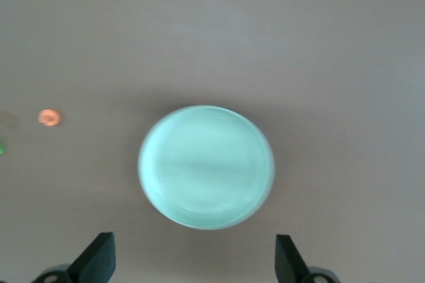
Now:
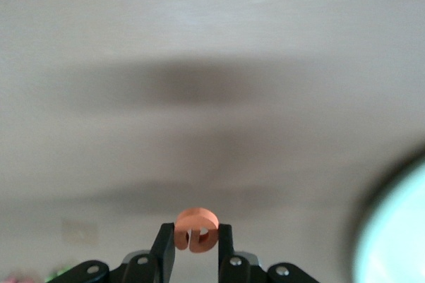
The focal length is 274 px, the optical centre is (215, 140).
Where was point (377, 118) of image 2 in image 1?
[160, 91]
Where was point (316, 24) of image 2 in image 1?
[134, 42]
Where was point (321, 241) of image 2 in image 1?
[132, 151]
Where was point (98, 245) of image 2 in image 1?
[16, 129]
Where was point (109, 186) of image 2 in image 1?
[28, 97]
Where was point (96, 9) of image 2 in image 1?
[38, 12]
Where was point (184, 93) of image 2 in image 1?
[73, 59]
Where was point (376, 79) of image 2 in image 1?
[160, 73]
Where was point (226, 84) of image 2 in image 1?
[92, 59]
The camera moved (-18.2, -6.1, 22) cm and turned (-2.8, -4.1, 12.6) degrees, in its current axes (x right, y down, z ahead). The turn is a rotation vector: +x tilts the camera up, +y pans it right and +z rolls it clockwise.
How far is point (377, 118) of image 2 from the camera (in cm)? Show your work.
In image 1: (160, 91)
Lens distortion: small
Without the rotation = (160, 91) rotated by (2.8, 4.1, -12.6) degrees = (169, 89)
Disparity in x = 169 - 377 = -208 px
Pixels from centre = 169 - 215 = -46 px
Depth = (focal length * move right - pixels from centre * move ahead) / disparity = (274 * (-18.2) - (-46) * 22) / (-208) = (-4986.8 - (-1012)) / (-208) = -3974.8 / (-208) = 19.1 cm
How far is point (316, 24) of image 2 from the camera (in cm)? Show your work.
In image 1: (134, 42)
Lens distortion: small
Without the rotation = (134, 42) rotated by (2.8, 4.1, -12.6) degrees = (133, 47)
Disparity in x = 133 - 316 = -183 px
Pixels from centre = 133 - 215 = -82 px
Depth = (focal length * move right - pixels from centre * move ahead) / disparity = (274 * (-18.2) - (-82) * 22) / (-183) = (-4986.8 - (-1804)) / (-183) = -3182.8 / (-183) = 17.4 cm
